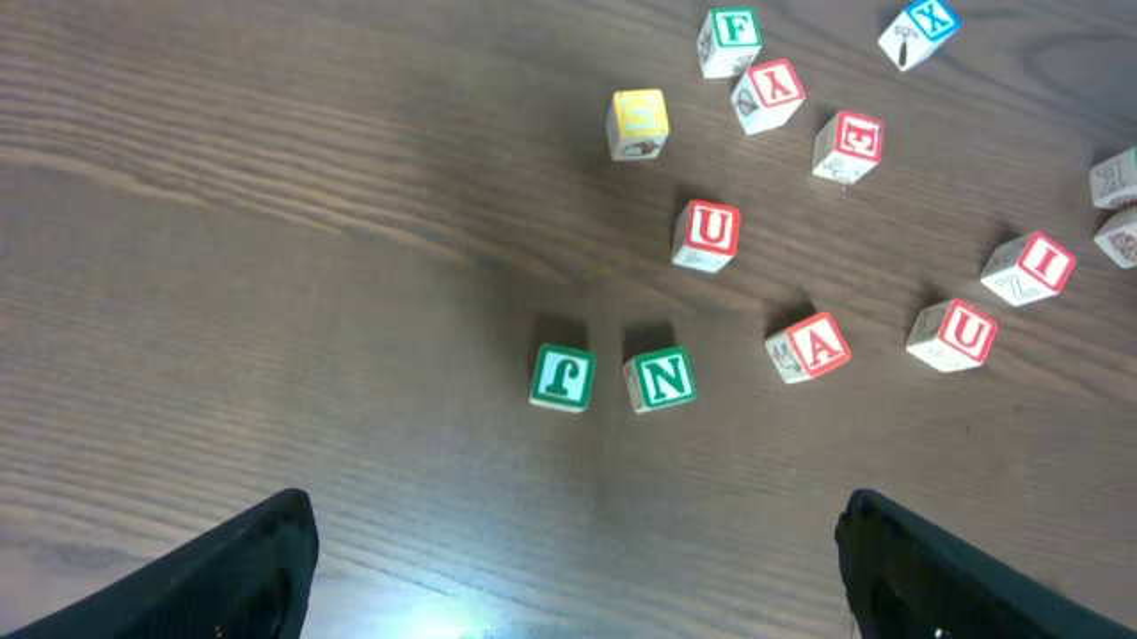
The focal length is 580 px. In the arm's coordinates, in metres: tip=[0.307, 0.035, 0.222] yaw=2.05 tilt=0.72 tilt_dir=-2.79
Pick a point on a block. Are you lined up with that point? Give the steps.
Block: pixel (1027, 268)
Where the gripper would land if lowered vertically: (520, 488)
Offset right in the image: about 0.301 m
Offset up in the image: about 0.128 m
Image right, in the arm's axes = (cos(yaw), sin(yaw)) = (cos(2.05), sin(2.05)) = (-0.461, 0.887)
Image up, in the arm's axes = (-sin(yaw), cos(yaw)) = (-0.887, -0.461)
Move = offset right * image right + offset up * image up = 0.301 * (-0.461, 0.887) + 0.128 * (-0.887, -0.461) = (-0.252, 0.208) m
Goal = tip + move = (0.307, 0.035) + (-0.252, 0.208) = (0.055, 0.243) m
Distance to move = sqrt((-0.252)^2 + 0.208^2) = 0.327 m
Lined up (within 0.02 m)? 0.327 >= 0.02, so no
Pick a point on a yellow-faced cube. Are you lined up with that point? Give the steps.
Yellow-faced cube: pixel (636, 125)
Where the gripper would land if lowered vertically: (520, 488)
Offset right in the image: about 0.063 m
Offset up in the image: about 0.211 m
Image right, in the arm's axes = (cos(yaw), sin(yaw)) = (cos(2.05), sin(2.05)) = (-0.461, 0.887)
Image up, in the arm's axes = (-sin(yaw), cos(yaw)) = (-0.887, -0.461)
Move = offset right * image right + offset up * image up = 0.063 * (-0.461, 0.887) + 0.211 * (-0.887, -0.461) = (-0.216, -0.041) m
Goal = tip + move = (0.307, 0.035) + (-0.216, -0.041) = (0.091, -0.006) m
Distance to move = sqrt((-0.216)^2 + (-0.041)^2) = 0.220 m
Lined up (within 0.02 m)? 0.220 >= 0.02, so no
